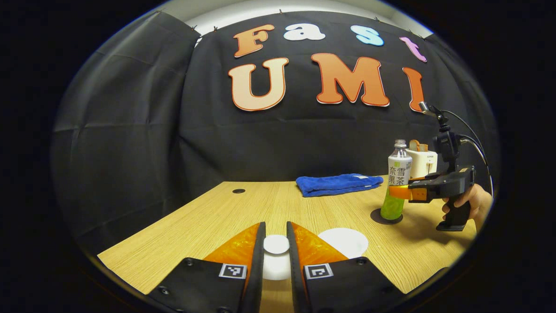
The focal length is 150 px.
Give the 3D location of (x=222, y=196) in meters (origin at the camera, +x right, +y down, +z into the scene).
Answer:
(-0.229, 0.189, 0.570)

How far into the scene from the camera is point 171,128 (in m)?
0.61

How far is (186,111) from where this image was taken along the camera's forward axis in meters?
0.70

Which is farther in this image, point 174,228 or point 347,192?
point 347,192

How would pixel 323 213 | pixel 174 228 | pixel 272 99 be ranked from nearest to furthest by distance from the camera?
pixel 174 228 → pixel 323 213 → pixel 272 99

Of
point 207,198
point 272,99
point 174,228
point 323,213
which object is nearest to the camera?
point 174,228

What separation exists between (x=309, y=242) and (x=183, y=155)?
83.9cm

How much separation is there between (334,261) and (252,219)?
0.36 m

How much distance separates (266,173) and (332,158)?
33.3 cm

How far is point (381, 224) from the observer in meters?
0.28

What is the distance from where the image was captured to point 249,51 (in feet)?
2.08

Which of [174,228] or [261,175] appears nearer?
[174,228]

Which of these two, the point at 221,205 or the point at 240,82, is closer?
the point at 221,205

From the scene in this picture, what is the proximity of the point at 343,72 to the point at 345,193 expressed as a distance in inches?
24.73

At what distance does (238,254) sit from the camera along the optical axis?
0.08m

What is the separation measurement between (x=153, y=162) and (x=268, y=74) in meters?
0.71

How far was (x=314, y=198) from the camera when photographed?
0.52 m

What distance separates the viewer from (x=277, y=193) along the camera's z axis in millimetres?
601

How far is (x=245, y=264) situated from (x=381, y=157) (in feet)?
2.56

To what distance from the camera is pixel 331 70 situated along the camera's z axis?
57.9 centimetres

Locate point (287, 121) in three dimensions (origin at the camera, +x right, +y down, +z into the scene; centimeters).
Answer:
(4.3, -18.3, 68.1)

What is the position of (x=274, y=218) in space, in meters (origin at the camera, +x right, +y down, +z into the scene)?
(-0.009, 0.200, 0.398)

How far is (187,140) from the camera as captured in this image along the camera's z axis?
0.73 m
